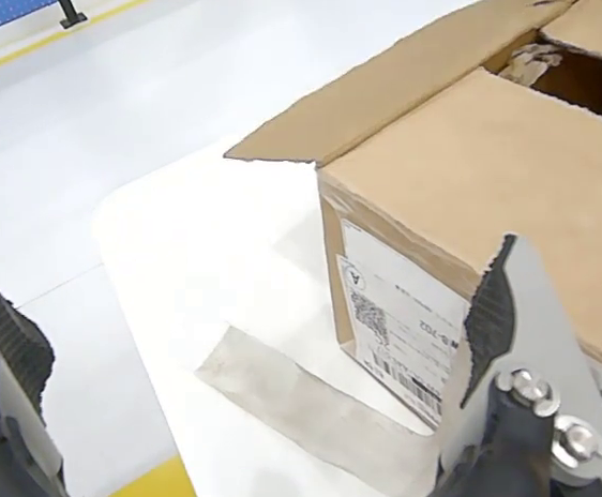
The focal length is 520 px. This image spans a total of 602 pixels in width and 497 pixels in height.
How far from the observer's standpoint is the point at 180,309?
1.342ft

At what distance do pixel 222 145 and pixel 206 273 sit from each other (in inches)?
7.11

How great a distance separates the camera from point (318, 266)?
0.425 metres

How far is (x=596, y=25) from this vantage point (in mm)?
320

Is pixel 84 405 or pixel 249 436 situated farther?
pixel 84 405

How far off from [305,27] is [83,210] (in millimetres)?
1174

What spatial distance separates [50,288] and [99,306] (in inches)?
6.77

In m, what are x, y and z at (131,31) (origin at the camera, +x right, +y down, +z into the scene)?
(-0.791, -1.020, 2.271)

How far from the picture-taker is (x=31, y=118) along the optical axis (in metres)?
1.878

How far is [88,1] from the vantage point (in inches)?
95.83

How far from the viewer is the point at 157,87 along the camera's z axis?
1.894 metres

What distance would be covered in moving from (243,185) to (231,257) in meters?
0.091

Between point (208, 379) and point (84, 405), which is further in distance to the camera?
point (84, 405)

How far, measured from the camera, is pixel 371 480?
1.014ft

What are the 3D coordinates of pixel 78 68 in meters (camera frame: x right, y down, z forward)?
(-0.970, -0.791, 2.101)

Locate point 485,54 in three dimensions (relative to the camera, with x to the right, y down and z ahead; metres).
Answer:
(0.110, -0.116, 0.312)

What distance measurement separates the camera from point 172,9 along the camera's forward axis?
7.804 feet

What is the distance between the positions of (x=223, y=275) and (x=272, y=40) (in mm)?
1804

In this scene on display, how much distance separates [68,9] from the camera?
235.8 cm

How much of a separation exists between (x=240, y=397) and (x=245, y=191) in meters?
0.212
